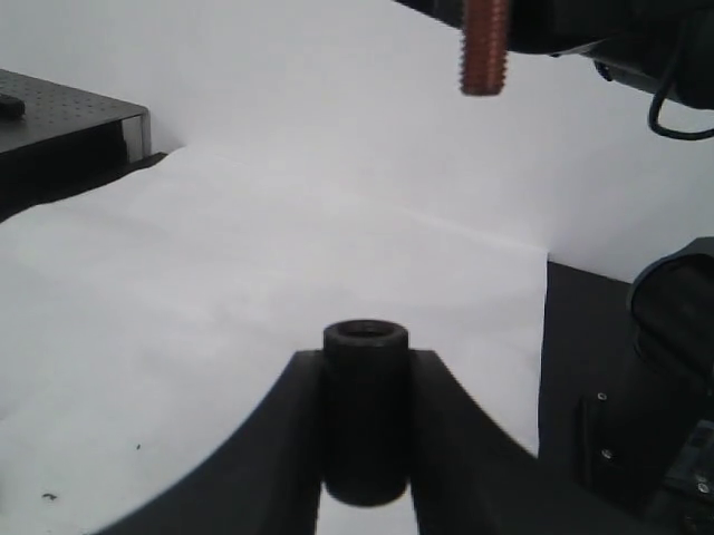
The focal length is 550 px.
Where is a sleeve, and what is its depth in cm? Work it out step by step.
Position in the image: (365, 418)
Opposite edges: (363, 506), (367, 320)
Apparent span = sqrt((367 - 363)^2 + (506 - 320)^2) = 186 px
Actual span: about 3.5 cm
Distance from the camera = focal length * actual span / apparent span = 550 * 3.5 / 186 = 10.3 cm
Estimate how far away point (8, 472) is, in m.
0.350
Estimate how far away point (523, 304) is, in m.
0.615
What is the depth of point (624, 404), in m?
0.432
